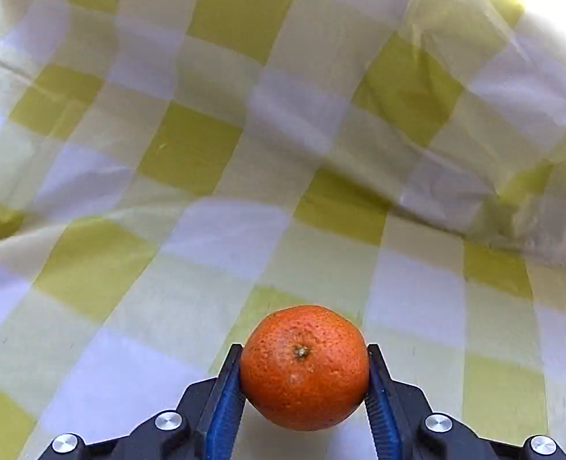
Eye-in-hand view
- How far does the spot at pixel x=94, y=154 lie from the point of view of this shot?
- 21.4 centimeters
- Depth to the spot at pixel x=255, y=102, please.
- 21.7 centimeters
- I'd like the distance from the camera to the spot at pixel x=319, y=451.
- 11.8 centimeters
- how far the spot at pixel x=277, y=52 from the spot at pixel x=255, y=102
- 3.7 centimeters
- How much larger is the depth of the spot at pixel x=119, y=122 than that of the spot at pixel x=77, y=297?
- 6.6 centimeters
